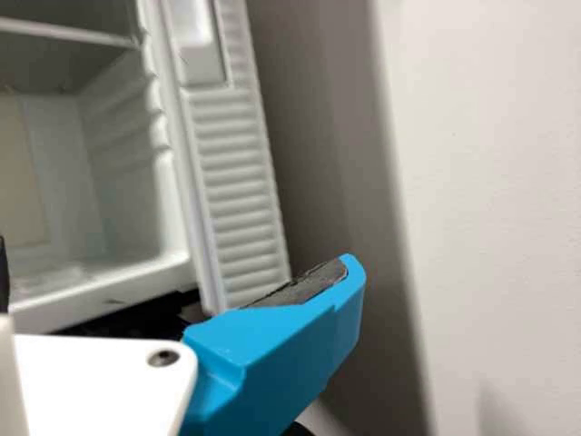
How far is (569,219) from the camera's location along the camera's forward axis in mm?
179

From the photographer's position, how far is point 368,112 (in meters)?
0.26

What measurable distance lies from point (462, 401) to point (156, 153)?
1.312 ft

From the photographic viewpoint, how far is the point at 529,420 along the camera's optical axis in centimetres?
21.1

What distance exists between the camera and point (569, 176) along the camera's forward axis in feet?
0.58

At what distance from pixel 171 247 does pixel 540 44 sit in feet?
1.43

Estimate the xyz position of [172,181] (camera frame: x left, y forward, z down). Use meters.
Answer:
(0.137, 0.475, -0.042)

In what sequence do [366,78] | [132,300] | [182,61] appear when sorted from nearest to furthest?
[182,61] → [366,78] → [132,300]

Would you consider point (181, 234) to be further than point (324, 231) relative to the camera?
Yes

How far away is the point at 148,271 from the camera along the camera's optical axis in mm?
462

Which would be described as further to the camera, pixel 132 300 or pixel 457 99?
pixel 132 300

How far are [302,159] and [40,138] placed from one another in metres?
0.48

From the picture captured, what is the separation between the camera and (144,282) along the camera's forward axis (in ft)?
1.50

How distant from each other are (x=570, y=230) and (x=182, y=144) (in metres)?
0.17

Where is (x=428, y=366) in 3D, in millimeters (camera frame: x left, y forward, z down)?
(-87, 261, 95)

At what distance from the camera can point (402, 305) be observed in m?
0.27

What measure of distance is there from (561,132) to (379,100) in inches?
4.08

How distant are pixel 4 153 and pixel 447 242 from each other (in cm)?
62.3

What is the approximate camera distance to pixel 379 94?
251 millimetres

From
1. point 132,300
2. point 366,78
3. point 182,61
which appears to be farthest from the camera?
point 132,300

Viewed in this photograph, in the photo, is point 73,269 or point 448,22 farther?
point 73,269

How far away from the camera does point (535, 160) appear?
0.611ft

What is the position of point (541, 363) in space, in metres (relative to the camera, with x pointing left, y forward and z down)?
(-0.123, 0.202, 0.072)
